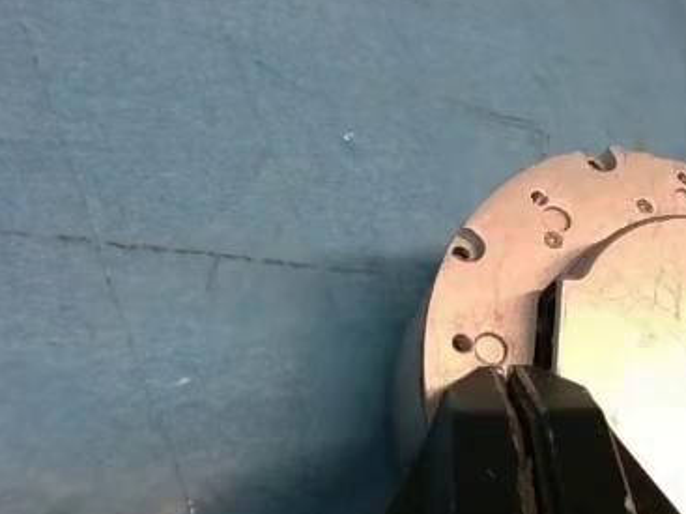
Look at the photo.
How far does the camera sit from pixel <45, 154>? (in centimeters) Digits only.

12.6

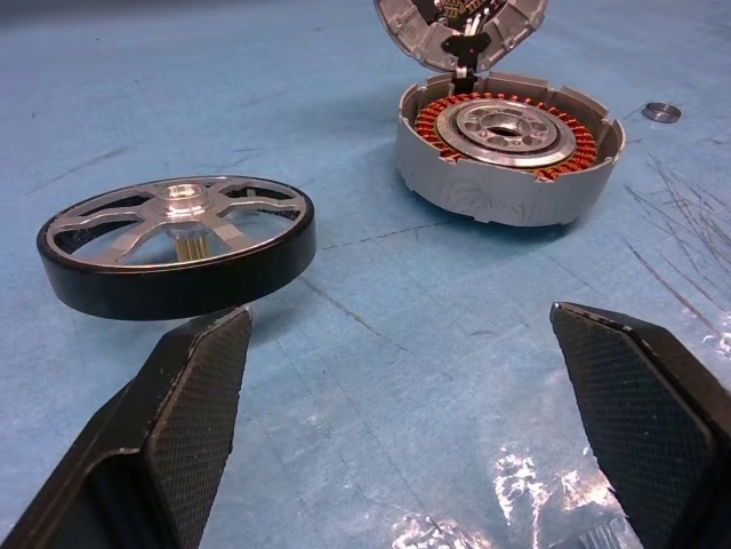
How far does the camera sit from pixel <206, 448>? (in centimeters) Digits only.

7.7

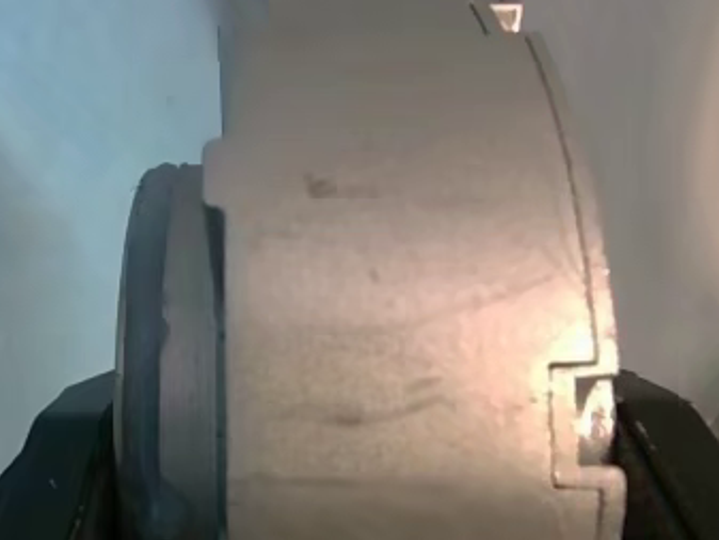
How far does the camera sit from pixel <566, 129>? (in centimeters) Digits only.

7.9

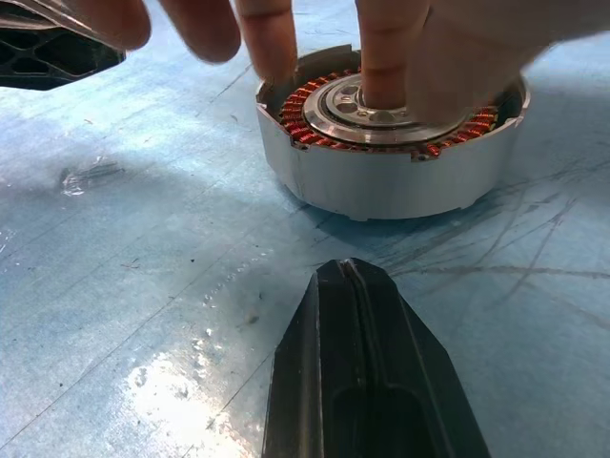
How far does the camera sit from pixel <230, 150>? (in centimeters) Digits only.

18.2

